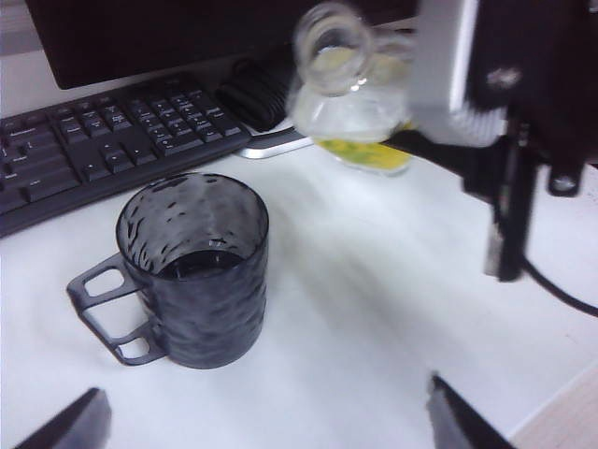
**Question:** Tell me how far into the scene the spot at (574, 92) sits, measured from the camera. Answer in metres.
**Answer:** 0.160 metres.

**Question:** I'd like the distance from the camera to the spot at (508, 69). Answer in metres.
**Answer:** 0.125 metres.

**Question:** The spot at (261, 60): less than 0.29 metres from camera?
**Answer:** Nope.

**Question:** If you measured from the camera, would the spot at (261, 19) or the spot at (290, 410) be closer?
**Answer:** The spot at (290, 410).

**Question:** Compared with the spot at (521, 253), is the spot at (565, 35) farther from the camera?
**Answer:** Nope.

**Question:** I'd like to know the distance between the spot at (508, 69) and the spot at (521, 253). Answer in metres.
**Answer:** 0.095 metres.

